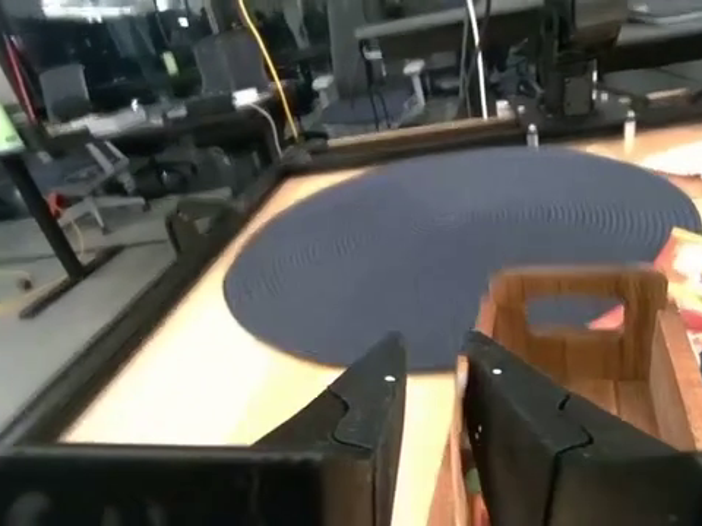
How far from the camera would you say the point at x=126, y=237 is in feet? A rough figure will do. Return JSON. -> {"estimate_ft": 11}
How far from the camera would you say the point at x=81, y=127 is in feet? A rough figure will do. Return JSON. -> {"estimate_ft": 6}
How far from the camera would you say the point at x=183, y=44 is in feet? A rough figure will do. Return JSON. -> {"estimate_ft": 11}
How far from the camera would you say the point at x=209, y=57 is in feet? A rough figure will do. Return JSON. -> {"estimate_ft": 10}
